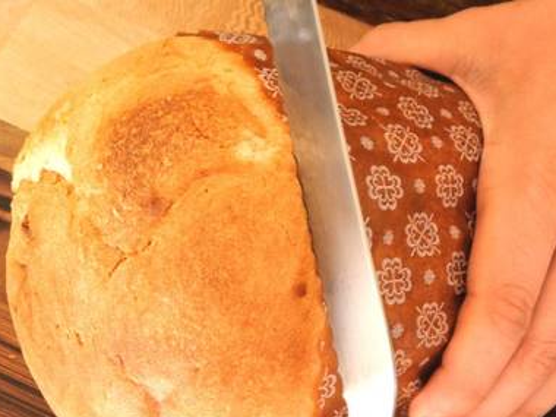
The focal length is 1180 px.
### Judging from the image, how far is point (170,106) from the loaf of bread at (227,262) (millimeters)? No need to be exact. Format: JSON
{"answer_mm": 53}

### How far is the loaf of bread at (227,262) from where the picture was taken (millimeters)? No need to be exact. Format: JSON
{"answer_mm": 356}

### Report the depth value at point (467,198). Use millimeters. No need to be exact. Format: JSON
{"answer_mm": 397}

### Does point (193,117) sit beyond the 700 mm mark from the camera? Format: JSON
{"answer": false}

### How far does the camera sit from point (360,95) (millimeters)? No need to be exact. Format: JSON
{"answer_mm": 382}

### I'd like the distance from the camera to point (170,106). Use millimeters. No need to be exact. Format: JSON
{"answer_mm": 366}

